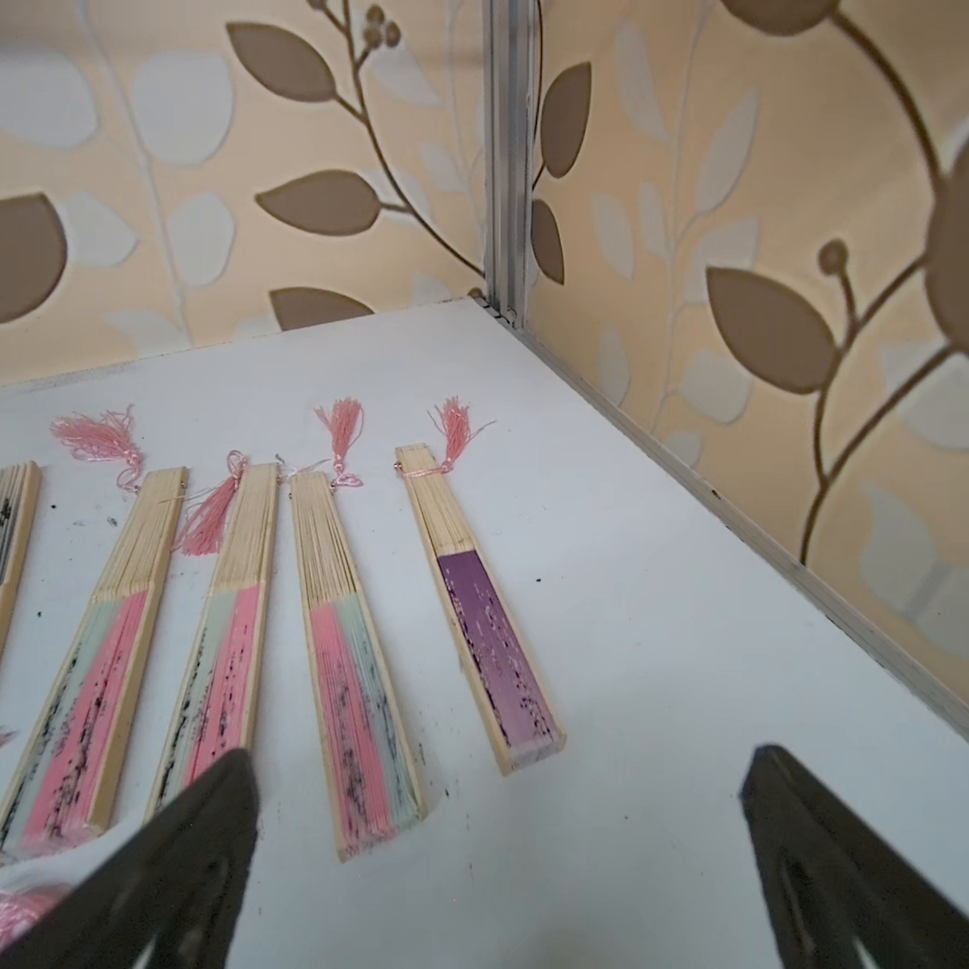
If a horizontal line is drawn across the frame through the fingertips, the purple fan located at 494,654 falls above it.
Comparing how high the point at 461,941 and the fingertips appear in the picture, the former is lower.
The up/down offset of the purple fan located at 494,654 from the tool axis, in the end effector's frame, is 95 mm down.
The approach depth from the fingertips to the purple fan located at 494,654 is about 131 mm.
